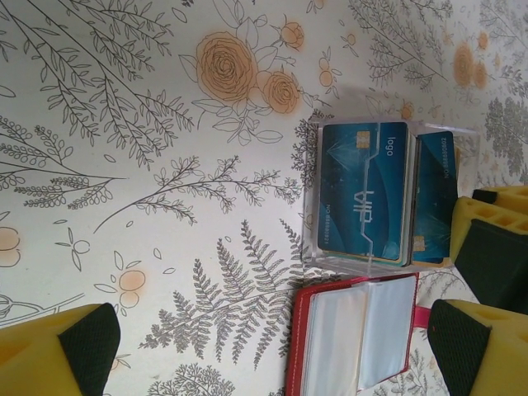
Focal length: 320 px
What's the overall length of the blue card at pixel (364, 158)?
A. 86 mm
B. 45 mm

A. 86 mm

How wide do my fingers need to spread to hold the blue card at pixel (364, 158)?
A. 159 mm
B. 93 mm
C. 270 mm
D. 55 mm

D. 55 mm

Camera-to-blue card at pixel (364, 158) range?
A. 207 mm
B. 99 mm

A. 207 mm

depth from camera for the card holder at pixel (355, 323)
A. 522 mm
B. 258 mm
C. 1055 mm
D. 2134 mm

B. 258 mm

